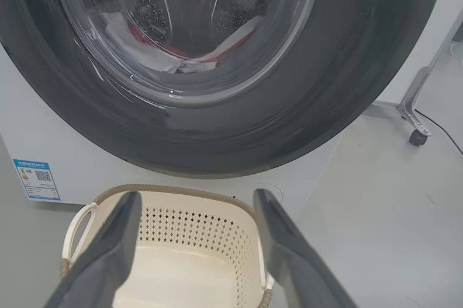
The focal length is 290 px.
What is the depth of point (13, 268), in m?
0.464
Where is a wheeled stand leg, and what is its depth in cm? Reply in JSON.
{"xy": [418, 133], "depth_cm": 91.6}
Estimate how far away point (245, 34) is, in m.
0.381
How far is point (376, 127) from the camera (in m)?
0.984
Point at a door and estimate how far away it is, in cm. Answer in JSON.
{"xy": [52, 101], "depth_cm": 36.3}
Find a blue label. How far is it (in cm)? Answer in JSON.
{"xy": [35, 179], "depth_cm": 50.8}
